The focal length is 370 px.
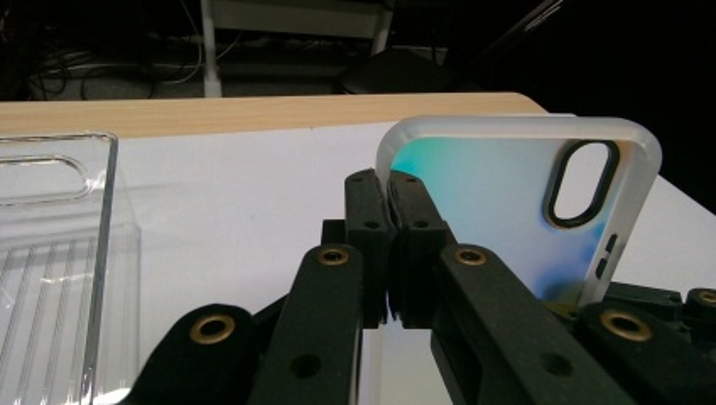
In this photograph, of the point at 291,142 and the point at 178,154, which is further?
the point at 291,142

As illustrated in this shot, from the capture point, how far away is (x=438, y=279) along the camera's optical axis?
7.4cm

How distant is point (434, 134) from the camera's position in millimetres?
88

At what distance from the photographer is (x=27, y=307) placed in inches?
7.71

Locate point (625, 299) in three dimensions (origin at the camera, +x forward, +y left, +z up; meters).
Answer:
(0.120, -0.089, -0.032)

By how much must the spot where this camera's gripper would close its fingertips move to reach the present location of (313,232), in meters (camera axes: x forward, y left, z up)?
(0.162, 0.042, -0.020)

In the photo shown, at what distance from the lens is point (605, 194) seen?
0.346 ft

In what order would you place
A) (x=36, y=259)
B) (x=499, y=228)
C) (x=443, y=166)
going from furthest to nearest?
(x=36, y=259) → (x=499, y=228) → (x=443, y=166)

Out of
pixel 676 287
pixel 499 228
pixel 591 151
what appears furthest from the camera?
pixel 591 151

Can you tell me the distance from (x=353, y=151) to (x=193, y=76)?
148.4 centimetres

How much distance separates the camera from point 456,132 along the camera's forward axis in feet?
0.307

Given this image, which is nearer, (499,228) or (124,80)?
(499,228)

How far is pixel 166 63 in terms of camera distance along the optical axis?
1597 mm

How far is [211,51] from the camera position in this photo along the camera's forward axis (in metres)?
1.432

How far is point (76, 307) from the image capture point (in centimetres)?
20.1

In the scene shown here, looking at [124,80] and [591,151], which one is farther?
[124,80]

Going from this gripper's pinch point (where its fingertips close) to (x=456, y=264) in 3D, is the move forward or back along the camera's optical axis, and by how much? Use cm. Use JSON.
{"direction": "back", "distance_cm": 4.1}

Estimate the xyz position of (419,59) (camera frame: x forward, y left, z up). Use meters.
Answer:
(1.066, -0.183, 0.416)

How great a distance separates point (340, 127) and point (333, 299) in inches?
13.11

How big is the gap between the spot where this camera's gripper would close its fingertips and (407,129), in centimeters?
3.1

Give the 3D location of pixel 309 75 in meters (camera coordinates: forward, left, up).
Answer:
(1.787, 0.230, 0.622)

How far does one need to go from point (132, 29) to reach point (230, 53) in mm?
489

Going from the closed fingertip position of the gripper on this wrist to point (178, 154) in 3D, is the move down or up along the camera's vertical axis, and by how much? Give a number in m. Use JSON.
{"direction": "up", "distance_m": 0.042}

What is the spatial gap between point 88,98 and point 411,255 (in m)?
1.657

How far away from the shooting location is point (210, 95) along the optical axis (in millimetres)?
1486

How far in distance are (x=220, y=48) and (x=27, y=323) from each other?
1.647 m

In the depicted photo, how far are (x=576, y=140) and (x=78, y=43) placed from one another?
6.236 feet
